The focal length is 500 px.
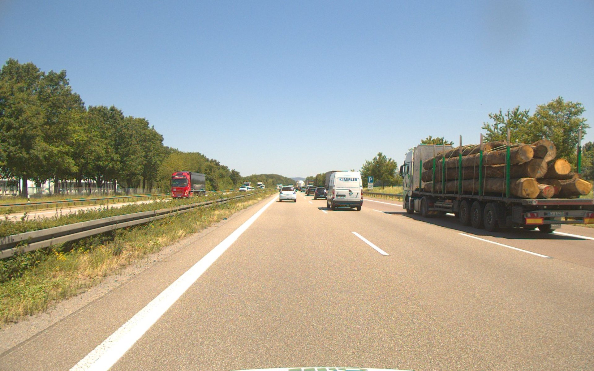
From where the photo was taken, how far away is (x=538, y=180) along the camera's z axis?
15.2 metres

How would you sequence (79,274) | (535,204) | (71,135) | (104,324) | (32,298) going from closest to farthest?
(104,324), (32,298), (79,274), (535,204), (71,135)

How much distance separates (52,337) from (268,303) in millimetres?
2588

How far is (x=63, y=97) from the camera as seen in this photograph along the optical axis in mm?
75747

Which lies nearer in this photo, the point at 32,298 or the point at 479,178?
the point at 32,298

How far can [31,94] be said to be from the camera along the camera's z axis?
6937 centimetres

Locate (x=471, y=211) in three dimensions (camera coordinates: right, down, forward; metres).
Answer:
(6.98, 1.15, 20.49)

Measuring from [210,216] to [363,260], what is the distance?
13.5 meters

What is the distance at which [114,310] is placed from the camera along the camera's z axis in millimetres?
6164

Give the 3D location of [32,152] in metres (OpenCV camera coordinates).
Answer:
(-35.27, -3.78, 65.55)

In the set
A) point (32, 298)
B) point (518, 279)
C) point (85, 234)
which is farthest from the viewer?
point (85, 234)

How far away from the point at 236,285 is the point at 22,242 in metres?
3.35

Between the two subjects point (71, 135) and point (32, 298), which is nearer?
point (32, 298)

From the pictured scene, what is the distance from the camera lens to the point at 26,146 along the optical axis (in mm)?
68946

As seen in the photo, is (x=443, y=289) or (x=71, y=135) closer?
(x=443, y=289)

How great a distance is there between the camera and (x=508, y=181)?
56.9ft

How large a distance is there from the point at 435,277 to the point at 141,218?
8.75 m

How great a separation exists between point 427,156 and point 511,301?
2186cm

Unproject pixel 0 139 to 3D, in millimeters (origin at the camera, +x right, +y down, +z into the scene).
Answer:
(-38151, -5225, 63163)

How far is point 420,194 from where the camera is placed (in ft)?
95.0

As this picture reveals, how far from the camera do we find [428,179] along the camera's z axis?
27.1 m

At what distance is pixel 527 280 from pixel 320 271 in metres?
3.56

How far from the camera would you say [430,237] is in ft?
52.0
